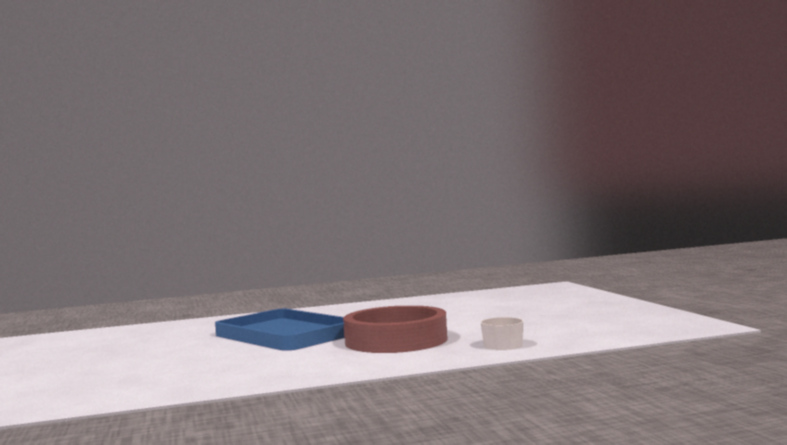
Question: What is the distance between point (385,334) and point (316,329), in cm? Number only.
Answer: 8

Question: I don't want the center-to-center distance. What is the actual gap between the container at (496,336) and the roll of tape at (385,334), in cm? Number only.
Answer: 4

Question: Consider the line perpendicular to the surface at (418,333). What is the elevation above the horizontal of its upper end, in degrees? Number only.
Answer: 0

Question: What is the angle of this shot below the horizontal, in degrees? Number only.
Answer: 3

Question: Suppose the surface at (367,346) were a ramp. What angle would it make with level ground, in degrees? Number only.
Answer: 90

